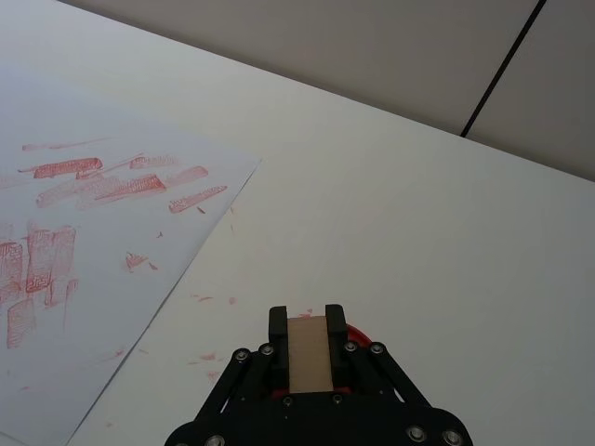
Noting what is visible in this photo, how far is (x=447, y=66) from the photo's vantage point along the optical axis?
283 mm

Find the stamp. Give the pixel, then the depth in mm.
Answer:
[308, 351], 151 mm

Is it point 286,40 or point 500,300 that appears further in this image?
point 286,40

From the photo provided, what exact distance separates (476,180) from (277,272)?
167 mm

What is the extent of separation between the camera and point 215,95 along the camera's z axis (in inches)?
12.23

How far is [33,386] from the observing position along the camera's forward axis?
17.6 centimetres

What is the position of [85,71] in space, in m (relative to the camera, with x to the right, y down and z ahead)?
(-0.180, -0.129, 0.308)

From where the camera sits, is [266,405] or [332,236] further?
[332,236]

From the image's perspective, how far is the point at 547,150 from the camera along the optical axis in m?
0.293

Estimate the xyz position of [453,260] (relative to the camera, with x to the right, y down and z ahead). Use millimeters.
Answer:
(101, 24, 237)

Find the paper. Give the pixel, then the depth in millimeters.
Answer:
[73, 241], 223 millimeters

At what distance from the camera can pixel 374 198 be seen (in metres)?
0.258

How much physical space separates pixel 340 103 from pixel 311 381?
24.2 centimetres

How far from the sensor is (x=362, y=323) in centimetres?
21.0

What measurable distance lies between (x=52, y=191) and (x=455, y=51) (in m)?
0.302

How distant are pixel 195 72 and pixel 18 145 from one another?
15.1cm

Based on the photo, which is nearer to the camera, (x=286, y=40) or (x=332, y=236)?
(x=332, y=236)

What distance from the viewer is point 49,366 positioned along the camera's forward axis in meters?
0.182

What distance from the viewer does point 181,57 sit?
1.117ft
